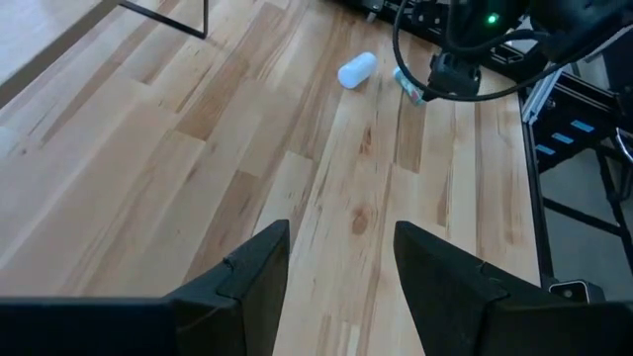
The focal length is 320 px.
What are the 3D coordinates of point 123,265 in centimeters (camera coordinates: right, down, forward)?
(-17.3, 7.5, 28.1)

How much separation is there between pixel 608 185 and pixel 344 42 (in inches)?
90.14

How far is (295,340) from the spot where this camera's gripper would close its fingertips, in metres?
0.225

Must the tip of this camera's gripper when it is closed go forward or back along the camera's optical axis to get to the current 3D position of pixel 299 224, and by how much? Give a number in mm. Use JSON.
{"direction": "forward", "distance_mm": 238}

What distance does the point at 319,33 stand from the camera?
514 millimetres

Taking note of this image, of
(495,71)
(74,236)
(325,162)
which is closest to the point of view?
(74,236)

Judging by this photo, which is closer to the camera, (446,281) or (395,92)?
(446,281)

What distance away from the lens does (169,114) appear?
367 millimetres

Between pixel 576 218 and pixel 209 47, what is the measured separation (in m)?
2.081

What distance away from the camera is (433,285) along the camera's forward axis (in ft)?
0.262

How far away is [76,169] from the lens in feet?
1.013

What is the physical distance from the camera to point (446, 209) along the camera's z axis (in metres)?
0.416

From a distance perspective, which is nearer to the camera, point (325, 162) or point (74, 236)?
point (74, 236)

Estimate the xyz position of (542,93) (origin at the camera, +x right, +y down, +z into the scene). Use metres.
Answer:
(0.393, -0.153, 0.556)

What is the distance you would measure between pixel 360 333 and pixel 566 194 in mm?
2043

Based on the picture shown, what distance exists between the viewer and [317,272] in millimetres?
329

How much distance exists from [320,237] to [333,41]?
0.332 metres

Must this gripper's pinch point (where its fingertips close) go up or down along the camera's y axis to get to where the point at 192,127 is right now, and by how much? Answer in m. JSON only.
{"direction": "up", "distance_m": 0.081}

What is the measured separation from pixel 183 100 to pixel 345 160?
210 mm

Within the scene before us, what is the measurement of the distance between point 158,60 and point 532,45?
2.132 ft

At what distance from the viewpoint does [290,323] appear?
0.298 metres

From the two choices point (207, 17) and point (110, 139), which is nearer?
point (110, 139)

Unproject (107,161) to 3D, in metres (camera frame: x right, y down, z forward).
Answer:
(-0.213, -0.019, 0.321)

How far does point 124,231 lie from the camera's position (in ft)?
0.967

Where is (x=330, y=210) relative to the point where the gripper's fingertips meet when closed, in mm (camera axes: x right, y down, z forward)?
(4, 15, 258)

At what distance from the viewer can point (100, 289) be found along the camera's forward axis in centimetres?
26.8

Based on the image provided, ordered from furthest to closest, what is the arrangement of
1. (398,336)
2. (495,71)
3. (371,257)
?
1. (495,71)
2. (371,257)
3. (398,336)
